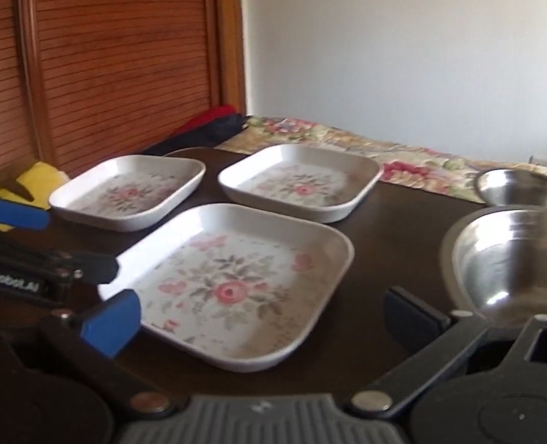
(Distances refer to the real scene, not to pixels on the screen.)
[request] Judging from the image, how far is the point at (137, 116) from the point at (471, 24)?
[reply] I'd say 167cm.
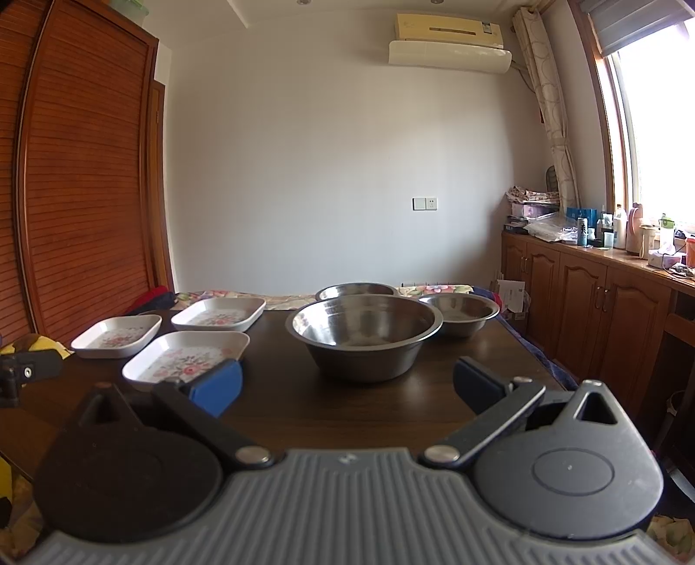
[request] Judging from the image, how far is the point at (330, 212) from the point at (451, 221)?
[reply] I'd say 86cm.
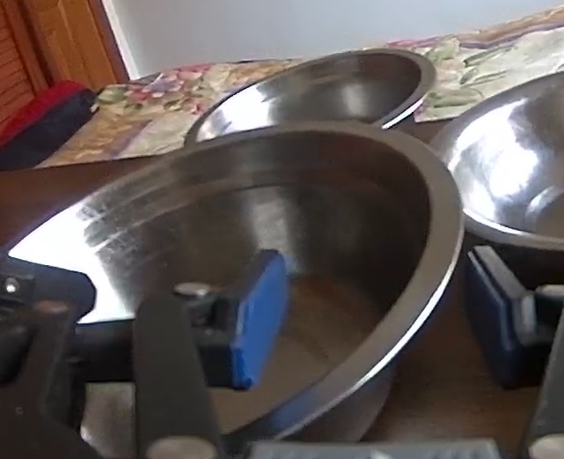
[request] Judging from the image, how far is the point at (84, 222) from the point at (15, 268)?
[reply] I'd say 3cm.
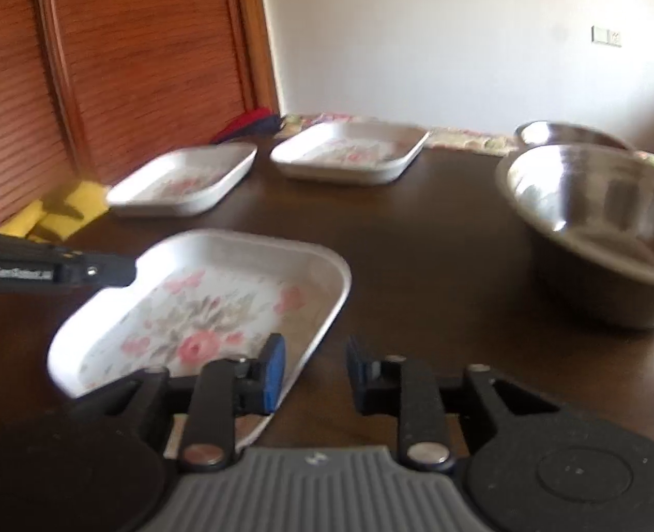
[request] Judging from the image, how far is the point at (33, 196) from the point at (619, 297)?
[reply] I'd say 102cm.
